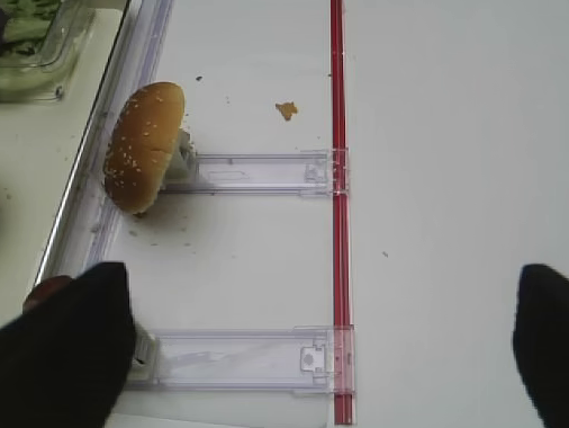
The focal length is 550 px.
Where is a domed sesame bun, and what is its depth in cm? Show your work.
Location: (143, 144)
Edges: (118, 206), (166, 82)
Apparent span = √((166 - 118)² + (206 - 82)²) = 133 px
True span ≈ 8.5 cm
Depth = focal length × true span / apparent span = 550 × 8.5 / 133 = 35.2 cm
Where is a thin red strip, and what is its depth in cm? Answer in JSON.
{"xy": [342, 310], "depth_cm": 34.4}
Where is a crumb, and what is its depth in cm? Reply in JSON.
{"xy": [288, 108], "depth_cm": 44.5}
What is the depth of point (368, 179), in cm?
40.4
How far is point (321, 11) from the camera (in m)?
0.517
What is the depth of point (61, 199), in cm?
37.4
